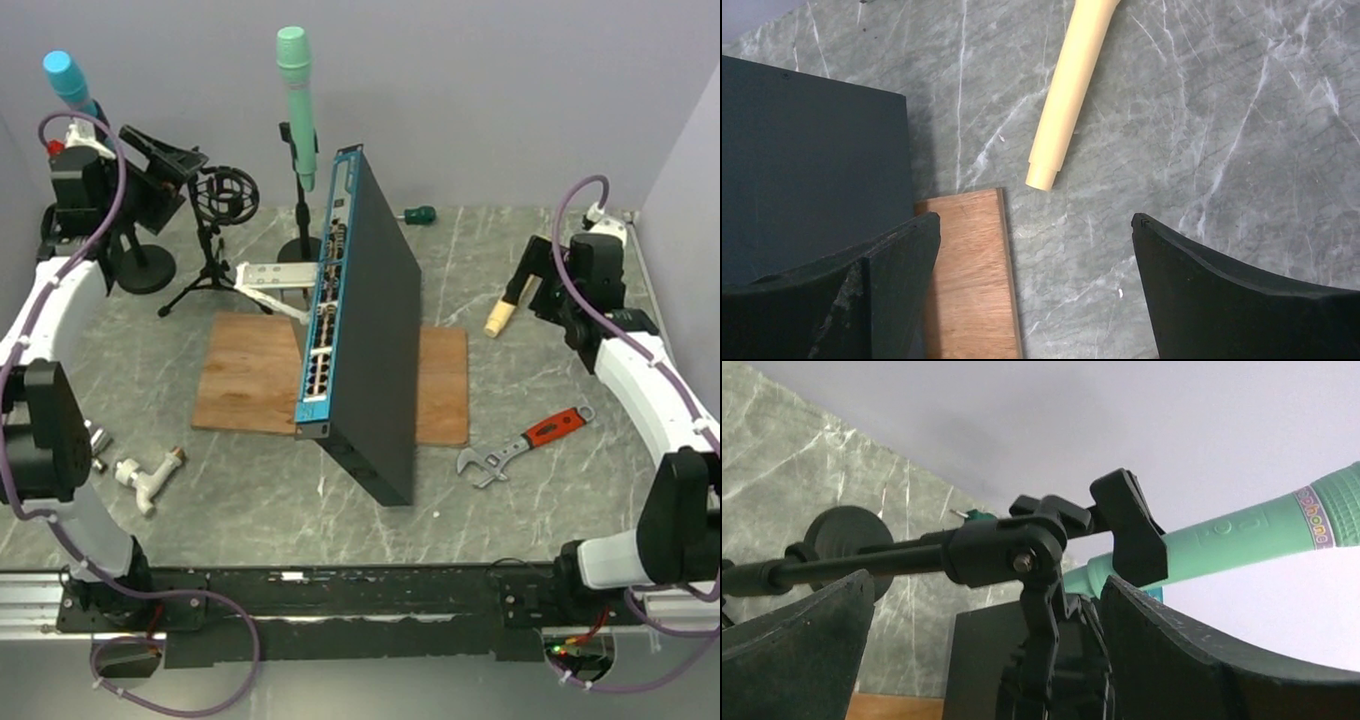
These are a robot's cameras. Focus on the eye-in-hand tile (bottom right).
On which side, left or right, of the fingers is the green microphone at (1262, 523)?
Right
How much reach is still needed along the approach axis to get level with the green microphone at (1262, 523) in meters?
0.070 m
